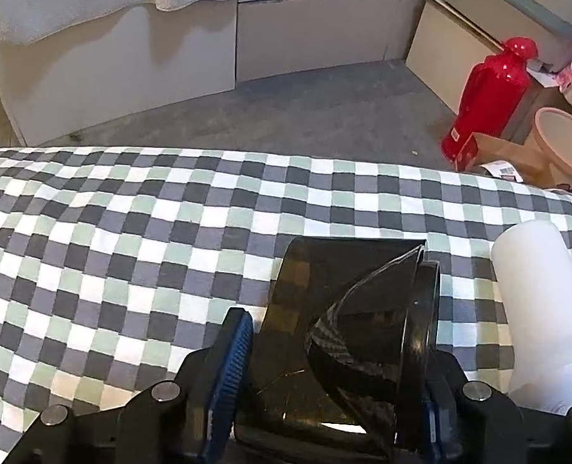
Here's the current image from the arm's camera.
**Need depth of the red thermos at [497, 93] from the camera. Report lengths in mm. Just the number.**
727

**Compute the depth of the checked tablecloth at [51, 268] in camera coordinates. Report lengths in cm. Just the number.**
13.2

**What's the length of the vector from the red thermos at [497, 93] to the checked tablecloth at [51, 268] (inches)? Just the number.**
34.5

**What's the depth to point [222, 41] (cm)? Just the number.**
87.4

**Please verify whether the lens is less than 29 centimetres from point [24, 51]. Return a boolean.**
False

